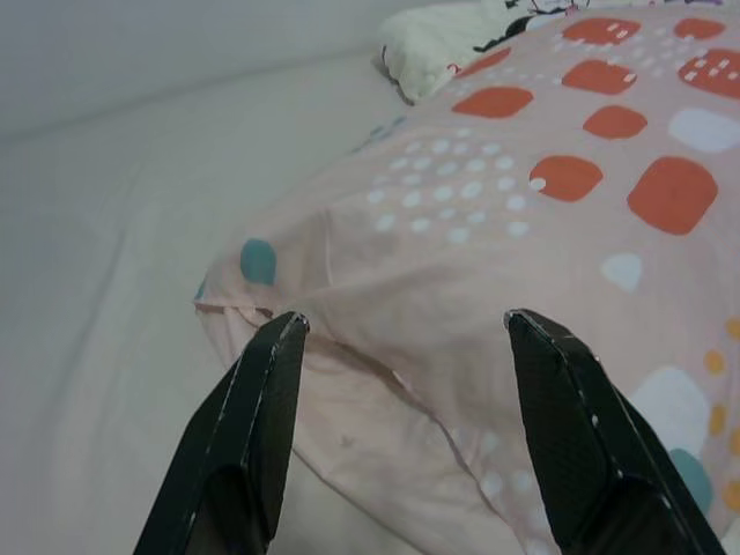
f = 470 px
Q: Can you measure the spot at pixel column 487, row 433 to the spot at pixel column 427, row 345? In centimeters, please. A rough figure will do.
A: 7
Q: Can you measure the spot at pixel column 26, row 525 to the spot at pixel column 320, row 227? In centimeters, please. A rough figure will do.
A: 34
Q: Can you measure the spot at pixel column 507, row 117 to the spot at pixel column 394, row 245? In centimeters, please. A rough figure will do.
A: 15
